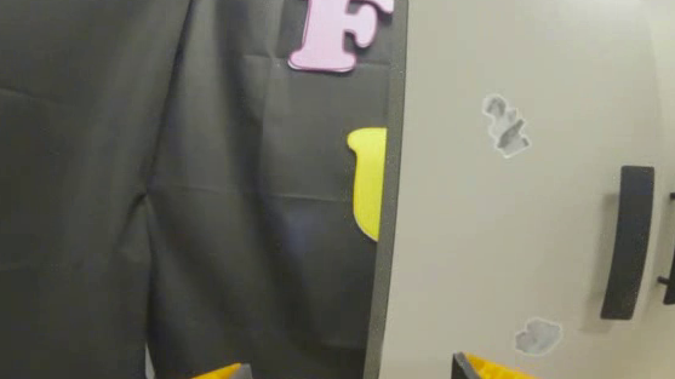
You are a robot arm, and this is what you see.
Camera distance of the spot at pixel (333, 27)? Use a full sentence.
Along the camera's viewing axis, the spot at pixel (333, 27) is 39.0 in out.
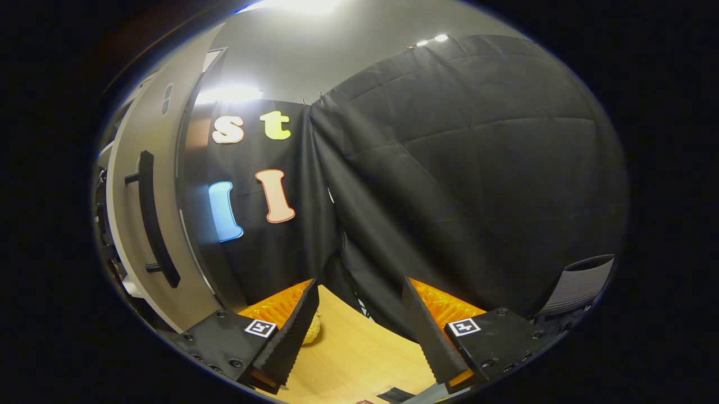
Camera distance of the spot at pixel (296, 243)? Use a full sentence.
Along the camera's viewing axis, the spot at pixel (296, 243) is 34.1 in out.
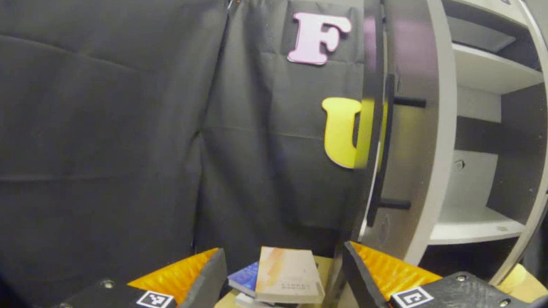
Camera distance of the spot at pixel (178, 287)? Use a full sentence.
Along the camera's viewing axis, the spot at pixel (178, 287) is 3.4 in out.
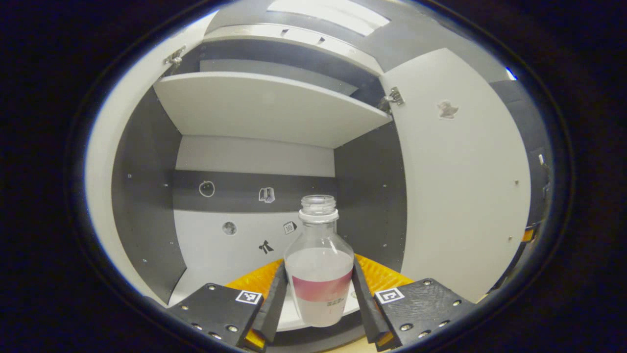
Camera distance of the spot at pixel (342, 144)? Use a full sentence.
Along the camera's viewing axis, the spot at pixel (342, 144) is 20.7 in out.
